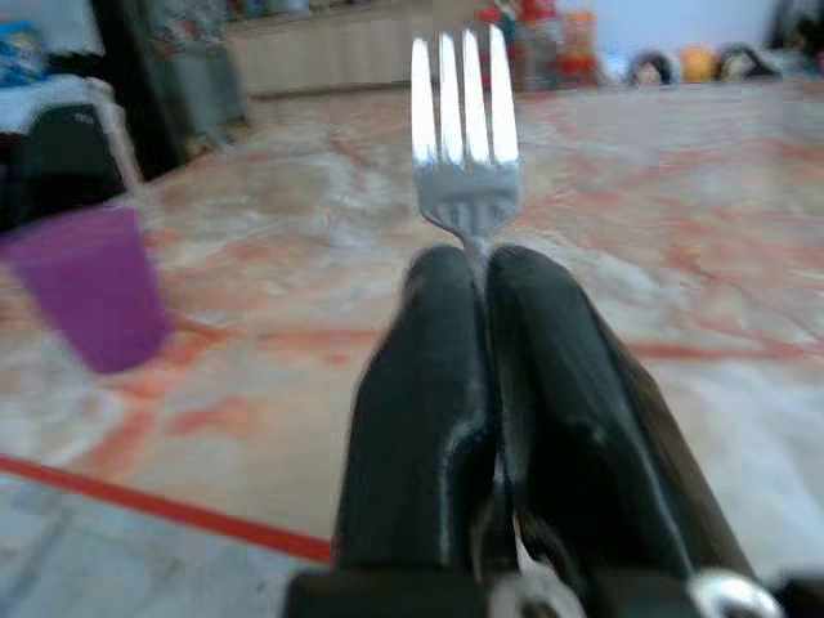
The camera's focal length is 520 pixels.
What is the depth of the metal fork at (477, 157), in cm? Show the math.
Actual span ≈ 2.3 cm
Edges: (415, 162), (516, 155)
Span in the image = √((516 - 415)² + (162 - 155)²) = 101 px
Depth = focal length · actual span / span in the image = 520 · 2.3 / 101 = 11.8 cm
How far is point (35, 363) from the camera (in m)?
0.339
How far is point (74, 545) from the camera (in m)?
0.209
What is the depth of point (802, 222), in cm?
39.3
